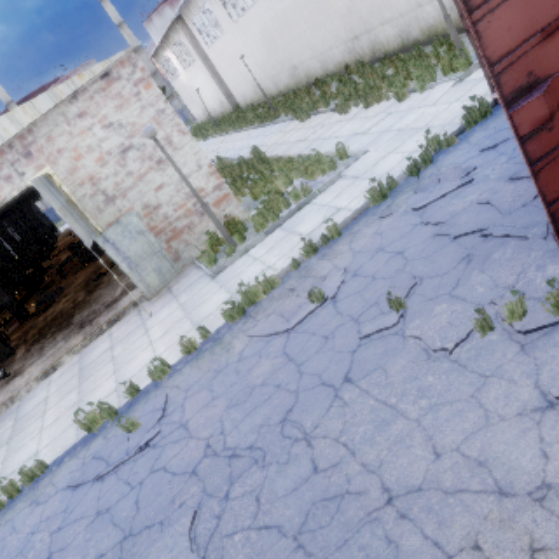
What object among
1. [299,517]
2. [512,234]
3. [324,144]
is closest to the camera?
[299,517]

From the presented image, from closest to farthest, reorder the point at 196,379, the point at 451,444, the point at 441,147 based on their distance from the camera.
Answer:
1. the point at 451,444
2. the point at 196,379
3. the point at 441,147

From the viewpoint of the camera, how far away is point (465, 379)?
541 centimetres

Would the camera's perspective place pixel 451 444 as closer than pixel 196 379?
Yes

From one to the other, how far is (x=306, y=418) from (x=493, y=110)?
8093mm

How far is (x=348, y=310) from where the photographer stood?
817 cm

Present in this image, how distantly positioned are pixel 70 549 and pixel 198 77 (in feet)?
164

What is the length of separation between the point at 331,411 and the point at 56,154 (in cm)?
1159

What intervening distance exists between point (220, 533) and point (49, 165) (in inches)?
471

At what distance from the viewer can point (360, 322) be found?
25.1 feet

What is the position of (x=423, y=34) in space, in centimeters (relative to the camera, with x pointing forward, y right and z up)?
(2152, 532, 870)

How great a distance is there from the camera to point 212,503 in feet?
20.3

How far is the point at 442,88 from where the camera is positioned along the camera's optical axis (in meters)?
15.1

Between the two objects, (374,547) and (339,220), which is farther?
(339,220)

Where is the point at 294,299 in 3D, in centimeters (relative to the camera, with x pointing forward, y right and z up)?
(964, 28, -40)

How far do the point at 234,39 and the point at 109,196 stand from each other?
86.8 feet

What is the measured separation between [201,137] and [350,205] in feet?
126

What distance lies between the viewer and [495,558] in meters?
3.60

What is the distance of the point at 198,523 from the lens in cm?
605

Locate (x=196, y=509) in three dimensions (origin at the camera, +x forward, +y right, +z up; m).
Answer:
(6.29, -0.96, -2.71)

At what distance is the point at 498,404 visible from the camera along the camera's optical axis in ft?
16.0

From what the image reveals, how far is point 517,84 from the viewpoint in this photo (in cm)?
557
